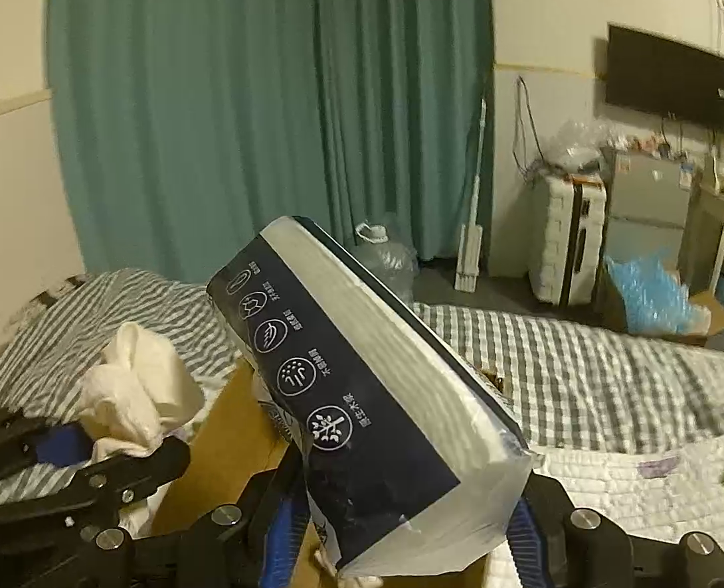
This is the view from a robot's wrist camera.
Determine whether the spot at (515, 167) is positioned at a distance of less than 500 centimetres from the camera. yes
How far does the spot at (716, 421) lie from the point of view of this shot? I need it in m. 0.304 metres
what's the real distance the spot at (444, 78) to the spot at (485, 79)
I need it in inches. 8.4 inches
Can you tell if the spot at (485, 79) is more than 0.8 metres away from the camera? yes
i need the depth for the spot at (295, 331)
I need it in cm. 10.7 centimetres
